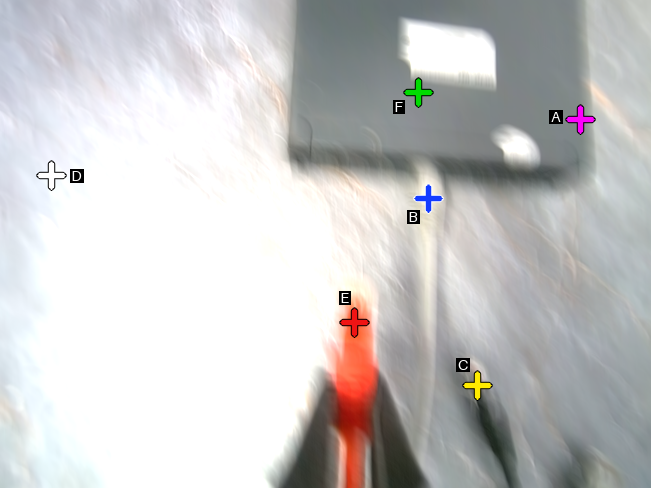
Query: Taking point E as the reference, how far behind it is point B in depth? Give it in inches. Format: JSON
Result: {"answer_in": 1.8}
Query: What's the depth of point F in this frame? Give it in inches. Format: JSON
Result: {"answer_in": 5.2}
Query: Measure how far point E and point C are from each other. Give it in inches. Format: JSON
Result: {"answer_in": 3.6}
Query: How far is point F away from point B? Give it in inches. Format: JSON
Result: {"answer_in": 2.0}
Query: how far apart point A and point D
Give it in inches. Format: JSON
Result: {"answer_in": 10.8}
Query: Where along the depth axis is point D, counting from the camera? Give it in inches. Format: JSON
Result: {"answer_in": 5.9}
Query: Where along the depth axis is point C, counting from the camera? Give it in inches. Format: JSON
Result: {"answer_in": 5.3}
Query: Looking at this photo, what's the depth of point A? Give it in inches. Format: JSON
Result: {"answer_in": 5.2}
